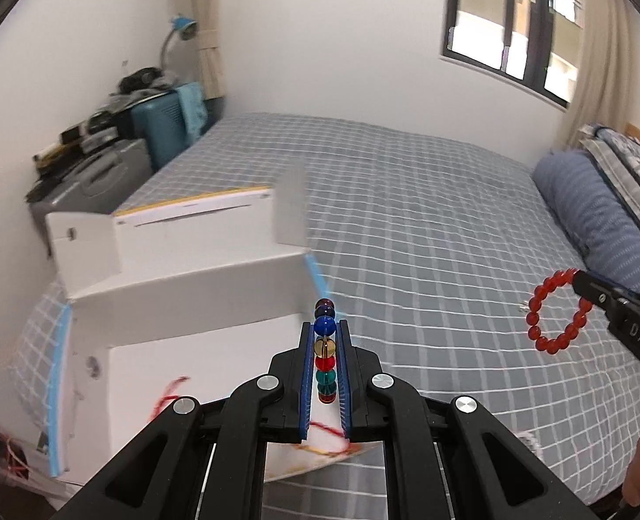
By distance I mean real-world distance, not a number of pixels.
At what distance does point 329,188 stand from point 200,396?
61.6 centimetres

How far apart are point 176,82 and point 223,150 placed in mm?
404

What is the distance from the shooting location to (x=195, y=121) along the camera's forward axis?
0.935 m

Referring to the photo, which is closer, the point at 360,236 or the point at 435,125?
the point at 360,236

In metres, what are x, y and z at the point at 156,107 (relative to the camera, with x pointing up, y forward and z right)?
(0.557, 0.732, -0.593)

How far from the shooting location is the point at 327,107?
42.48 inches

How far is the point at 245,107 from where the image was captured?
112.8 centimetres

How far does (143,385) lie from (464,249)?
684 mm

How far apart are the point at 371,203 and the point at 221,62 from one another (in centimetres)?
101.0

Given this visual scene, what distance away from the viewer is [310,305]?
348 millimetres

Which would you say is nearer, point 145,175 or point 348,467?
point 348,467

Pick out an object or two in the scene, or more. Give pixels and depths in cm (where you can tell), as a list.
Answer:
- multicoloured bead bracelet [325,352]
- pale bracelet [529,440]
- red bracelet [560,313]
- open white box [185,295]: 30.8 cm

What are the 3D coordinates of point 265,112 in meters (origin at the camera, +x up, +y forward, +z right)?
(0.708, 1.134, -0.260)

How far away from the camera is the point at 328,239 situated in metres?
0.561

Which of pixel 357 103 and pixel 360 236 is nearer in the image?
pixel 360 236

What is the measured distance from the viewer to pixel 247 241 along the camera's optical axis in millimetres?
528

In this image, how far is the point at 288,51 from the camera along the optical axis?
921 mm

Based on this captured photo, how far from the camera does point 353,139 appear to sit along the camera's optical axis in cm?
98.1
